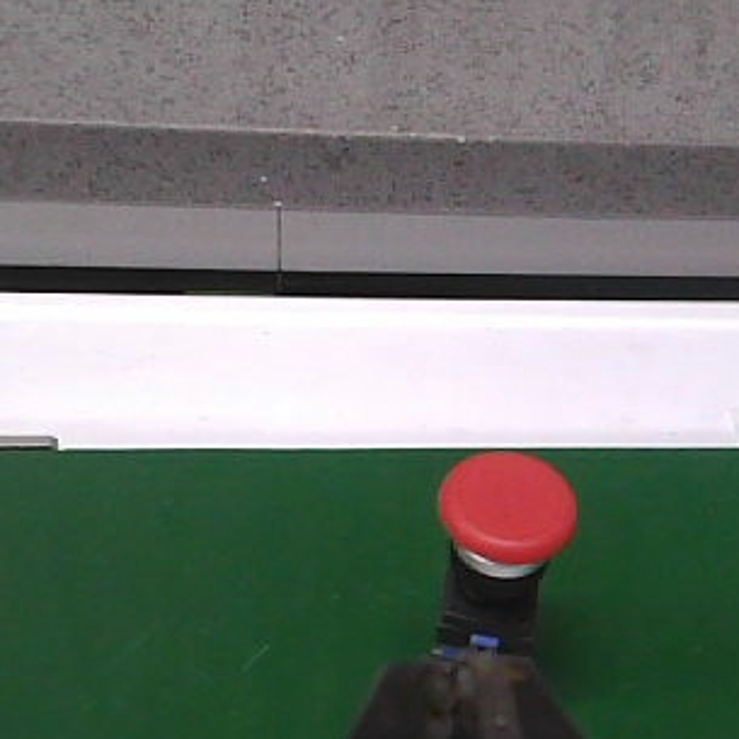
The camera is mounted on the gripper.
- Tell me if the red button @ (507,507) is wider than 0.9 in. (yes/no)
- yes
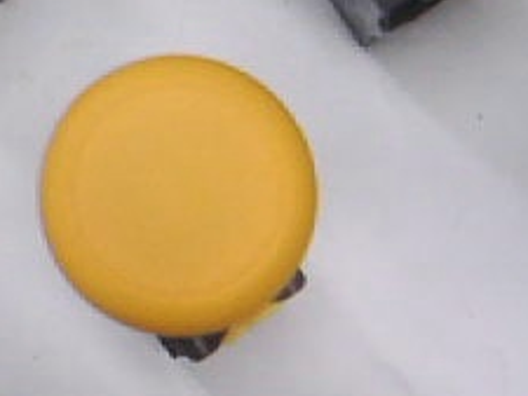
- Tell me if the yellow button @ (177,183) is wider than 2 in. (yes/no)
- no
